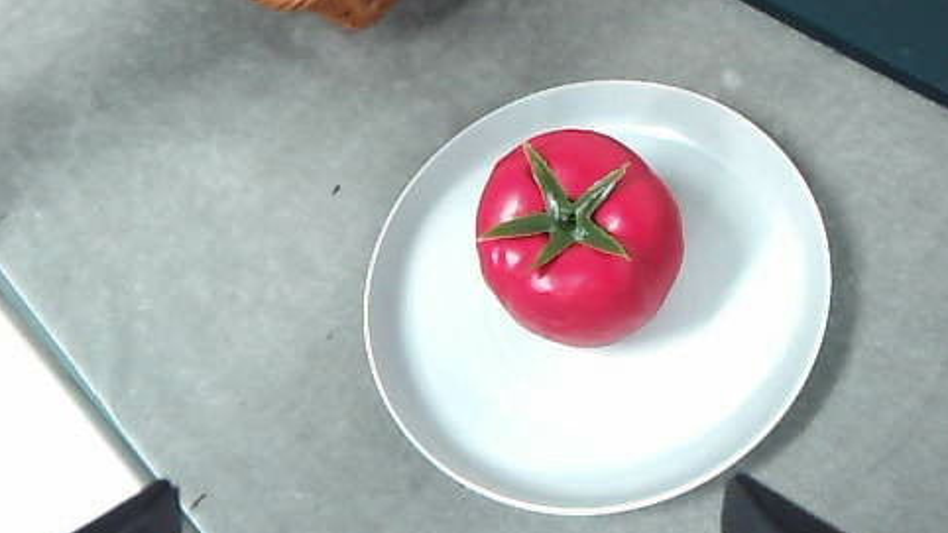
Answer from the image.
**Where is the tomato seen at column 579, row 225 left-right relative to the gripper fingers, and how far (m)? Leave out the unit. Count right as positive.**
+0.044

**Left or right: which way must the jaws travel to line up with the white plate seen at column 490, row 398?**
right

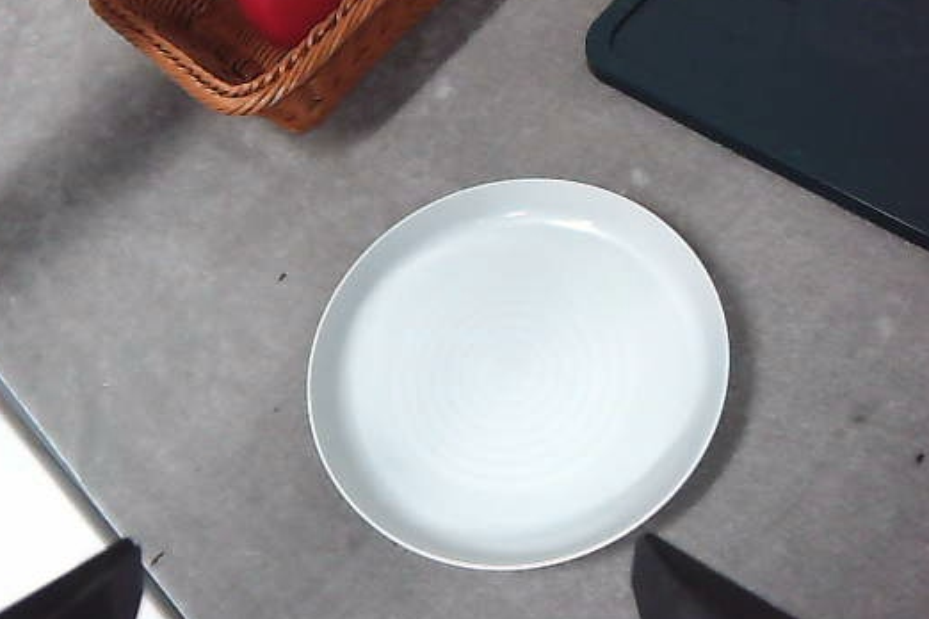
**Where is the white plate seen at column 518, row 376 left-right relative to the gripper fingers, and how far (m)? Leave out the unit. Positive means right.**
+0.059

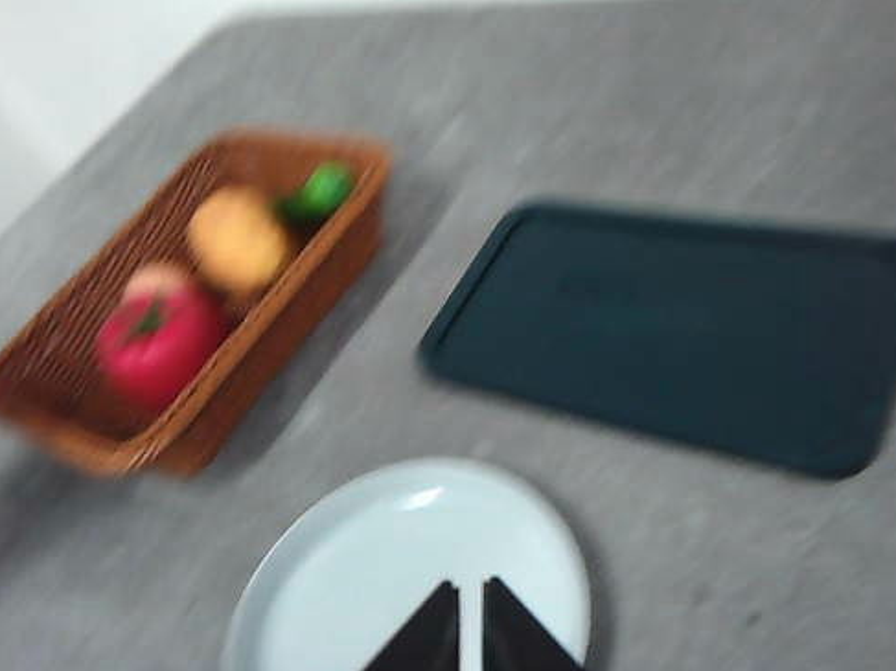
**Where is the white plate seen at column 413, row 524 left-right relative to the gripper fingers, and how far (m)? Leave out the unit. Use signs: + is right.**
-0.030

